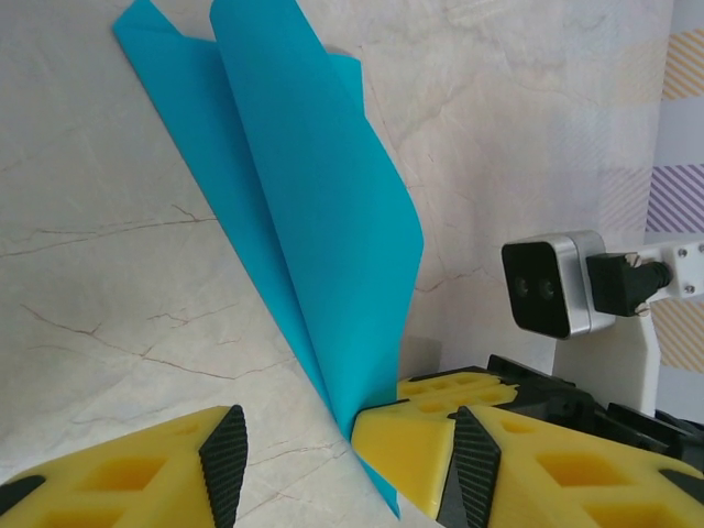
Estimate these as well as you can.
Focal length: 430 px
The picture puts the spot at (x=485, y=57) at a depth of 22 cm.
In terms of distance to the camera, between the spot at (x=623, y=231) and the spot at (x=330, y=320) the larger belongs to the spot at (x=623, y=231).
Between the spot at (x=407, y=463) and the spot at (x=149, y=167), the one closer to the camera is the spot at (x=149, y=167).
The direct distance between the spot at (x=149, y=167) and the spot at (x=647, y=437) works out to 18 cm.
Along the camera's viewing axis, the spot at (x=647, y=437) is 15 cm out.
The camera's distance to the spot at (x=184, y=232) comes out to 12 cm.
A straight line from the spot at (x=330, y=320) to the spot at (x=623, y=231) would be 43 cm long.
